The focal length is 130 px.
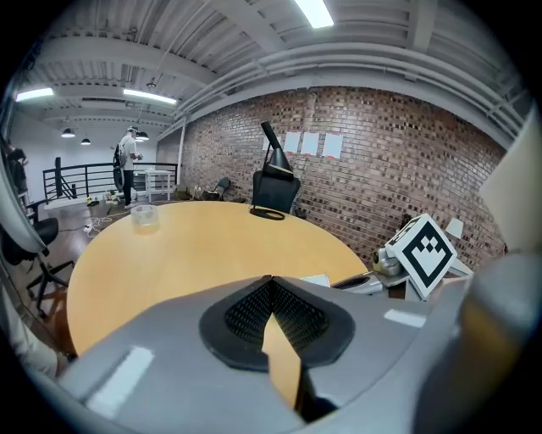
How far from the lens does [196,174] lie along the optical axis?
3239mm

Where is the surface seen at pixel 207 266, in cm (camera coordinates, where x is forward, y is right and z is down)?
(28.5, -15.8, 12.7)

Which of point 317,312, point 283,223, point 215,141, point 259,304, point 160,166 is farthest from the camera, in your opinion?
point 160,166

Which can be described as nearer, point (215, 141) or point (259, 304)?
point (259, 304)

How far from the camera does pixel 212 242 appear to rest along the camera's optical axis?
1.292 feet

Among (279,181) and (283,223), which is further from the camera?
(279,181)

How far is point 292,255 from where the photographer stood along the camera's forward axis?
16.03 inches

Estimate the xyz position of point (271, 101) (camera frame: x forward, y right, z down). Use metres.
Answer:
(1.725, 0.005, -1.911)

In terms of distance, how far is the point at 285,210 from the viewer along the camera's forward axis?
4.511ft

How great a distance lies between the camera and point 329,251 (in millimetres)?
478

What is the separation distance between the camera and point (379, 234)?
4.090 ft

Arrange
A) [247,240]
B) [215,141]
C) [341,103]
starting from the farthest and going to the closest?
[215,141] > [341,103] > [247,240]

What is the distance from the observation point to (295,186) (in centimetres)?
134.1

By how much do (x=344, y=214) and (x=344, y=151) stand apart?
30.60 inches

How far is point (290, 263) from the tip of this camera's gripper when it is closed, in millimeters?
276

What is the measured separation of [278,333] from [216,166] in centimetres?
312.3

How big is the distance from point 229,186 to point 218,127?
1.501 m

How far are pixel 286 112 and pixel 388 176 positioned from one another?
1645mm

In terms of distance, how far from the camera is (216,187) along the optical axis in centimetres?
257.5

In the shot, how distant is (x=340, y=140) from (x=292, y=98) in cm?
102.3

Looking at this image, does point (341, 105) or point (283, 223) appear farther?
point (341, 105)

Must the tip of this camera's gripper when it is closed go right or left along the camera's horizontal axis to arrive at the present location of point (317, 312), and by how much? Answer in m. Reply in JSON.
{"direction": "right", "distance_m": 0.018}

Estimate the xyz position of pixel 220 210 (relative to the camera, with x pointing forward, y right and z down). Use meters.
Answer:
(0.711, -0.292, -0.026)

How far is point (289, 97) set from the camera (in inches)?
61.06

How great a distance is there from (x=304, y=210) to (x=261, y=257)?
1448mm

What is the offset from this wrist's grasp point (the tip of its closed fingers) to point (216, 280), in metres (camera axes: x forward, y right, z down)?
(0.143, -0.129, 0.091)

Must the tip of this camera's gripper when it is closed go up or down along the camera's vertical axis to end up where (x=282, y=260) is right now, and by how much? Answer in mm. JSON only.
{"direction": "down", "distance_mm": 85}
